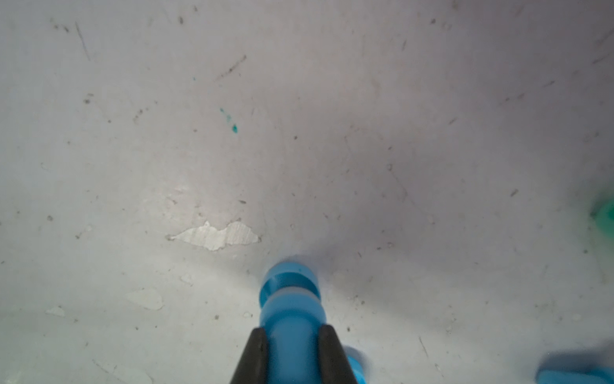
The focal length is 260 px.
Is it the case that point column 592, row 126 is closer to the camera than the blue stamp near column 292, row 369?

No.

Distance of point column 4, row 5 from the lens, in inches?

The camera is 3.4 inches from point column 4, row 5.

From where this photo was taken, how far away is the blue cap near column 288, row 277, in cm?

It's 11.3 centimetres away.

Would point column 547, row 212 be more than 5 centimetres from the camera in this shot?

Yes.

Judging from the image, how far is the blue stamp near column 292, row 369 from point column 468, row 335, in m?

It comes to 0.097 metres.

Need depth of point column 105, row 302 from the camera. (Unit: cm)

Around 11.9 centimetres.

